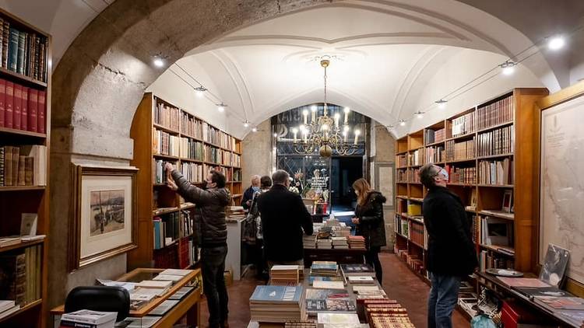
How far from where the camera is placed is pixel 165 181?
4316mm

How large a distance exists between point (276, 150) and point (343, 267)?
6.66 metres

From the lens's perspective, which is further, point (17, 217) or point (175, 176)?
point (175, 176)

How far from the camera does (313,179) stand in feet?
32.8

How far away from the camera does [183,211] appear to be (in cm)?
491

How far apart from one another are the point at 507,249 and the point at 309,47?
3.37m

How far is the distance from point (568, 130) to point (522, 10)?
3.43 feet

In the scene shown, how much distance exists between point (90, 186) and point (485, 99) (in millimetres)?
4196

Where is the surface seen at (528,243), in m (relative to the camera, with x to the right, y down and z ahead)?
(2.26, 0.76, 3.48)

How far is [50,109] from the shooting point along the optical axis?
200 cm

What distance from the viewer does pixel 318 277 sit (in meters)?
3.03

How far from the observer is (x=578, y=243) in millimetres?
2820

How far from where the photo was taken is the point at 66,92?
2.36 m

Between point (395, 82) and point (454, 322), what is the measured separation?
426cm

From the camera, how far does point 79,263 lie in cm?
236

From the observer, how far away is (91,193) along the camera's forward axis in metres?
2.51

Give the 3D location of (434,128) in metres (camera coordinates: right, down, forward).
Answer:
(2.51, -0.62, 6.39)

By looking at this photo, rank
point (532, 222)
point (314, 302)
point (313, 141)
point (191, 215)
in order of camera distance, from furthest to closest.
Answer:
point (313, 141) → point (191, 215) → point (532, 222) → point (314, 302)

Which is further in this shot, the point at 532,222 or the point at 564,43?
the point at 532,222

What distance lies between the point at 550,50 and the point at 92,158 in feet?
12.1

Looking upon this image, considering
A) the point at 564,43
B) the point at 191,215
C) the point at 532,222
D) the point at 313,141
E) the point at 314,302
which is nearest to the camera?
the point at 314,302

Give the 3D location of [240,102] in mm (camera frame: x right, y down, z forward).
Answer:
(-1059, -1266, 7449)

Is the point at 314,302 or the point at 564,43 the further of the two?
the point at 564,43
